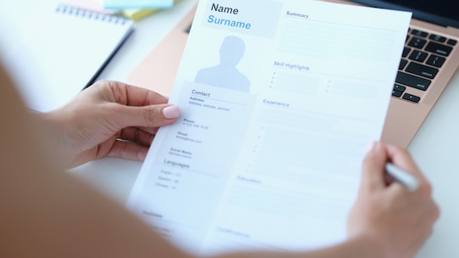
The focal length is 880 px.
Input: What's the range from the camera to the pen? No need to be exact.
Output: Approx. 76 cm
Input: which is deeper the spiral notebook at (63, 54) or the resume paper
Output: The spiral notebook
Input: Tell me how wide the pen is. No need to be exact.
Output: Approx. 1 cm
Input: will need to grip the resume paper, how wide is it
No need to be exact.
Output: Approx. 20 cm
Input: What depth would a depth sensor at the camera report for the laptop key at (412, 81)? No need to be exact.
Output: Approx. 91 cm
